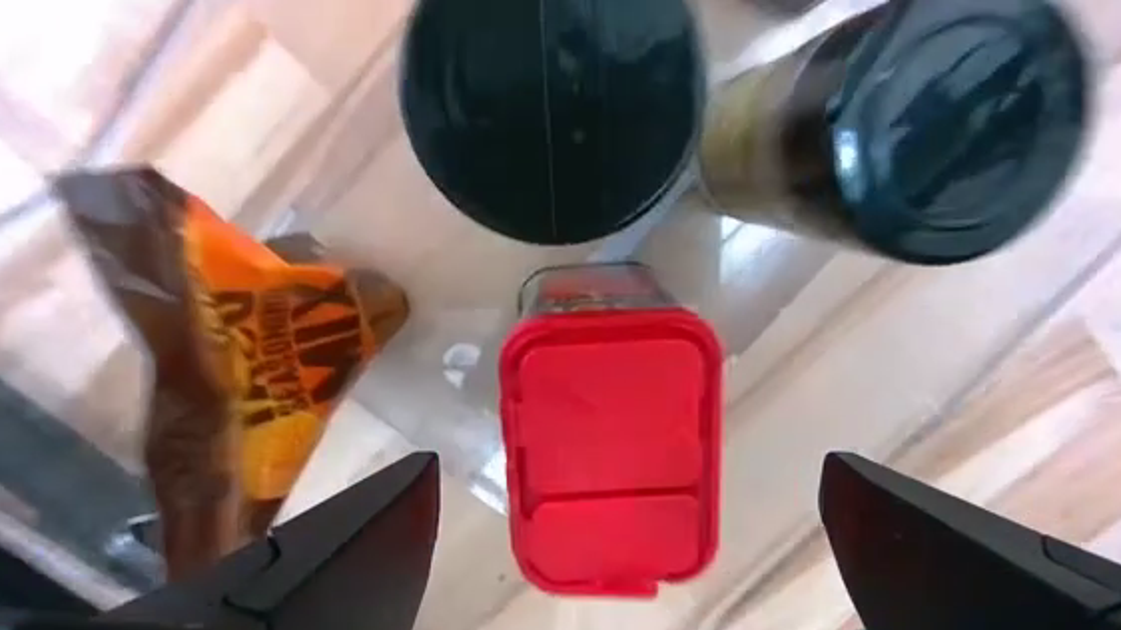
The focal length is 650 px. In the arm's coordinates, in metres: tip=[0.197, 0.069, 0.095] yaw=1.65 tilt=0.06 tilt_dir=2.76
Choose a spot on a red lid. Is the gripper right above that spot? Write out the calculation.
Red lid: pixel (607, 371)
Where the gripper would land: (622, 425)
Error right in the image: about -0.003 m
Error up in the image: about 0.011 m
Image right, in the arm's axes = (cos(yaw), sin(yaw)) = (cos(1.65), sin(1.65)) = (-0.079, 0.997)
Image up, in the arm's axes = (-sin(yaw), cos(yaw)) = (-0.997, -0.079)
Move = error right * image right + error up * image up = -0.003 * (-0.079, 0.997) + 0.011 * (-0.997, -0.079) = (-0.011, -0.004) m
Goal = tip + move = (0.197, 0.069) + (-0.011, -0.004) = (0.186, 0.065) m
Distance to move = sqrt((-0.011)^2 + (-0.004)^2) = 0.012 m
Lined up (within 0.02 m)? 0.012 < 0.02, so yes
